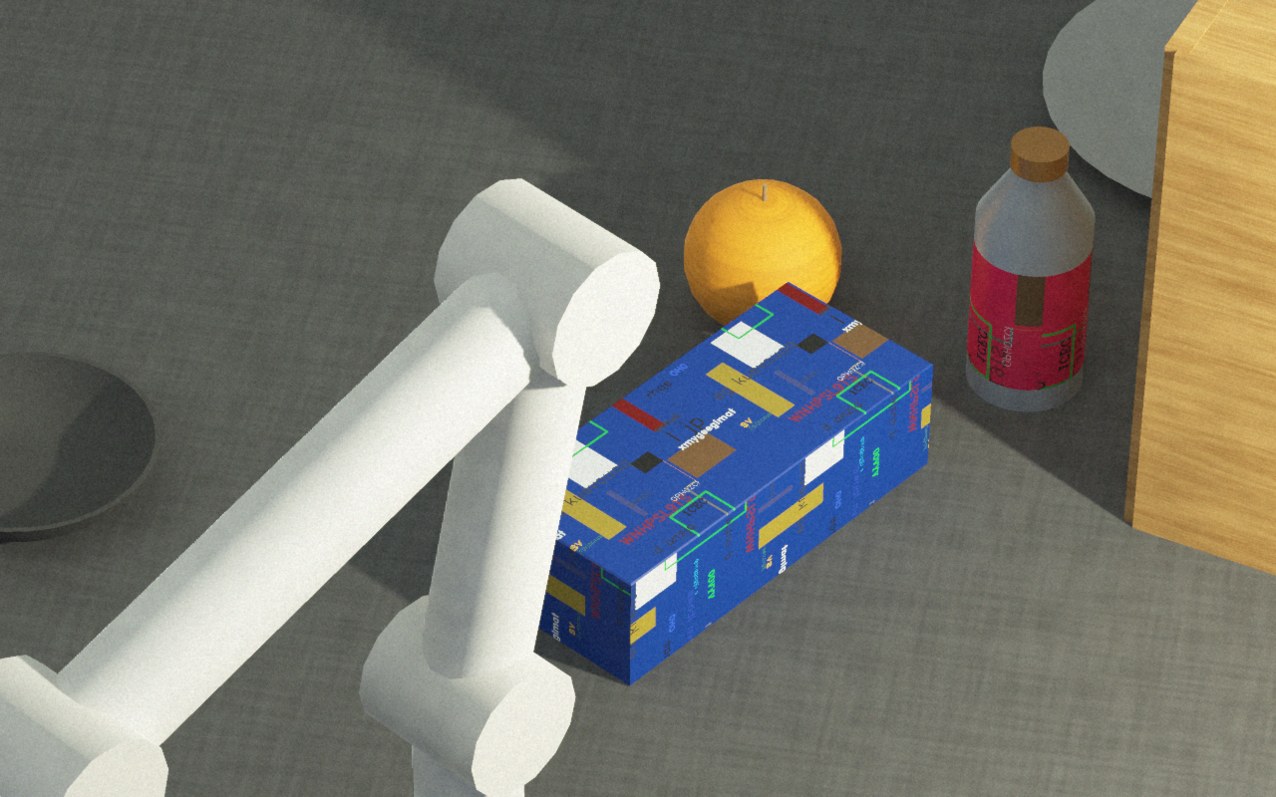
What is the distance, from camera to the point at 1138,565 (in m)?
2.922

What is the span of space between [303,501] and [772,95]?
2.894ft

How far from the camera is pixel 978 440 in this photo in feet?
9.826

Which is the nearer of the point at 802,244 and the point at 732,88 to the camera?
the point at 802,244

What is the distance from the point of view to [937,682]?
2.855m

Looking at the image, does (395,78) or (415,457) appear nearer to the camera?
(415,457)

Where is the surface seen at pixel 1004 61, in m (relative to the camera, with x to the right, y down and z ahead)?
(0.207, -0.191, 3.244)

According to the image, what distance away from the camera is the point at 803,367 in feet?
9.620

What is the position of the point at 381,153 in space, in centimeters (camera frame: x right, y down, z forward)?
(-14.2, -13.6, 317.4)

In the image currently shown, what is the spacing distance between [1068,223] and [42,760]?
32.07 inches

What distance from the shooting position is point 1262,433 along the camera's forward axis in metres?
2.865

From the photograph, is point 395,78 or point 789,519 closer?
point 789,519

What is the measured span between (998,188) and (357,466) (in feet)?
2.120

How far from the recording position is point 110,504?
2.900 metres

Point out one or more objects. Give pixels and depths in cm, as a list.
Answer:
- bottle [1031, 279]: 295.4 cm

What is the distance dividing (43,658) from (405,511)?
0.210 meters

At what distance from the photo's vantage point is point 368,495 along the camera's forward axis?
7.877ft

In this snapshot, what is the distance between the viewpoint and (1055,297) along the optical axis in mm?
2964
